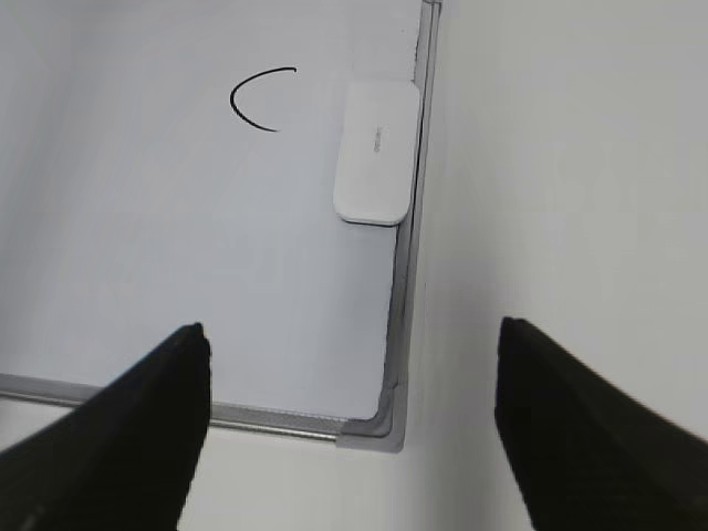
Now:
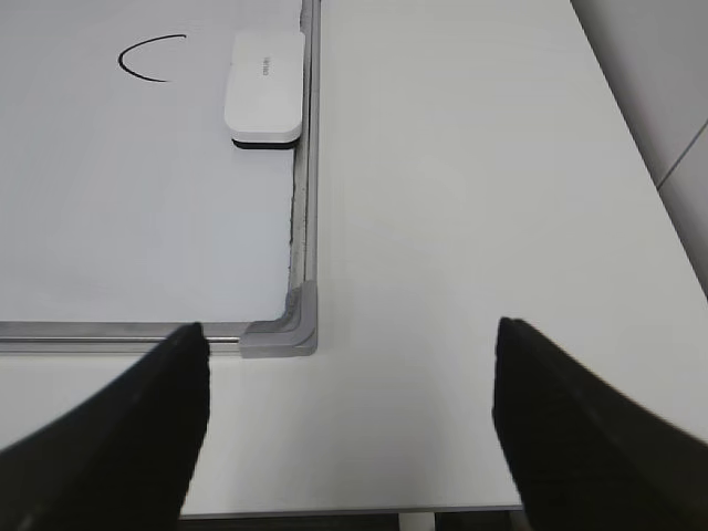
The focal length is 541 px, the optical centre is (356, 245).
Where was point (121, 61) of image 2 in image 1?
[232, 101]
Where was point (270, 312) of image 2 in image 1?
[363, 410]
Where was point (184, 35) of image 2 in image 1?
[294, 69]
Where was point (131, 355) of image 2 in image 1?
[247, 433]
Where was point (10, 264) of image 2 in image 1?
[148, 334]
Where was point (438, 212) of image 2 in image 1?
[531, 307]
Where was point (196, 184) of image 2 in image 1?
[303, 260]
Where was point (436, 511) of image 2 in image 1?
out of view
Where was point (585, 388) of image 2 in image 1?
on the gripper
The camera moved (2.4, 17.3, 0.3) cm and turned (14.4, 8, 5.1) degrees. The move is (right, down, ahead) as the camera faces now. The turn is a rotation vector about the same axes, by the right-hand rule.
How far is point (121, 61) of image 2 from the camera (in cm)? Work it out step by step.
Match in image 1: (232, 101)
Lens distortion: small
With the camera's turn undone = (232, 101) rotated by (-14.4, -8, -5.1) degrees = (148, 252)
Shift in y = 252 - 61 = 191 px
Pixels from centre = 252 - 245 = 7 px
Depth = (focal length * move down - pixels from centre * move ahead) / shift = (541 * 17.3 - 7 * 0.3) / 191 = (9359.3 - 2.1) / 191 = 9357.2 / 191 = 49.0 cm
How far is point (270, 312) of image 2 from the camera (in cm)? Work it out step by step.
Match in image 1: (363, 410)
Lens distortion: small
With the camera's turn undone = (363, 410) rotated by (-14.4, -8, -5.1) degrees = (306, 579)
Shift in y = 579 - 312 = 267 px
Pixels from centre = 579 - 245 = 334 px
Depth = (focal length * move down - pixels from centre * move ahead) / shift = (541 * 17.3 - 334 * 0.3) / 267 = (9359.3 - 100.2) / 267 = 9259.1 / 267 = 34.7 cm
